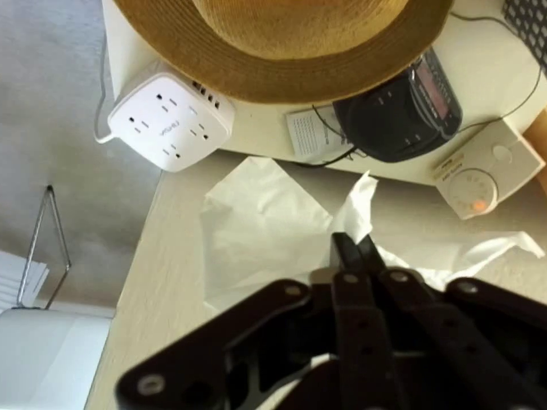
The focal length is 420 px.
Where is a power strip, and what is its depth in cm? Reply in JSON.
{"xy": [170, 119], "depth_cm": 42.6}
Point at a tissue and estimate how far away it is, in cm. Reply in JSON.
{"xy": [265, 233], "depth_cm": 17.5}
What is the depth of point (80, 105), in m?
1.249
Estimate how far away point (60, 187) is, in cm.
151.9
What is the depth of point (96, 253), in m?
1.835
